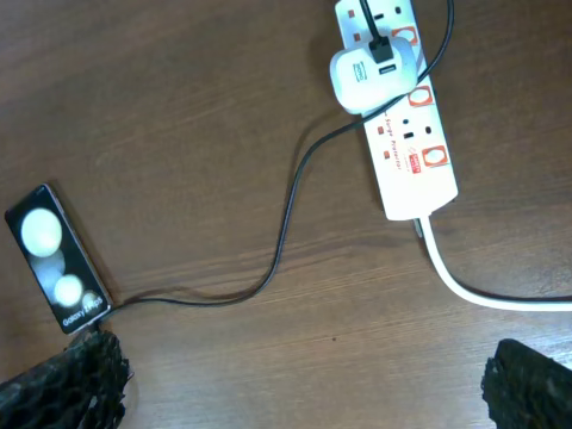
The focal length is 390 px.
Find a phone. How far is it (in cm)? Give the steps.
Position in the image: (44, 234)
Edge pixels: (25, 197), (90, 323)
Size in pixels = √((90 - 25)² + (323 - 197)²) = 142 px
True size ≈ 16.5 cm
Distance from the camera = focal length · true size / size in pixels = 390 · 16.5 / 142 = 45.3 cm
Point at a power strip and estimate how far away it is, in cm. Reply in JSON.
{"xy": [404, 131], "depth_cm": 33.9}
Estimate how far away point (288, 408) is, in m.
0.394
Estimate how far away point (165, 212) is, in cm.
41.7
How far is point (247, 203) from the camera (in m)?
0.398
